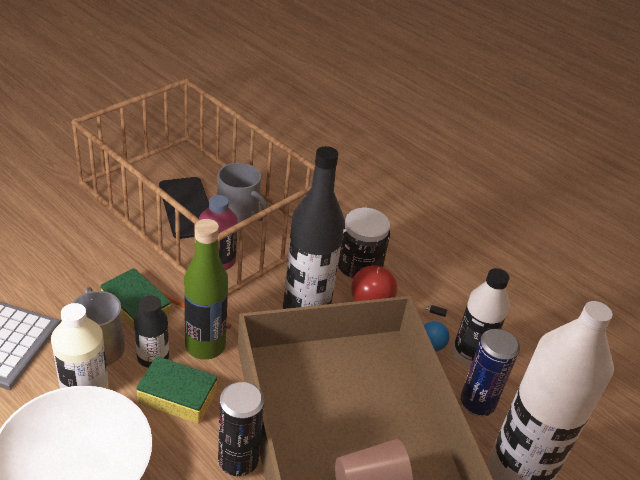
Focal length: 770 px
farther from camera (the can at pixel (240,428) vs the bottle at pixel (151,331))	The bottle
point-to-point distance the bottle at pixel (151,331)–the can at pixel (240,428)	218 mm
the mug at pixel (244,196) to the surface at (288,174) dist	86 mm
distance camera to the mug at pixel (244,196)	1324 mm
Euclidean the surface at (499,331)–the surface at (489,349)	38 mm
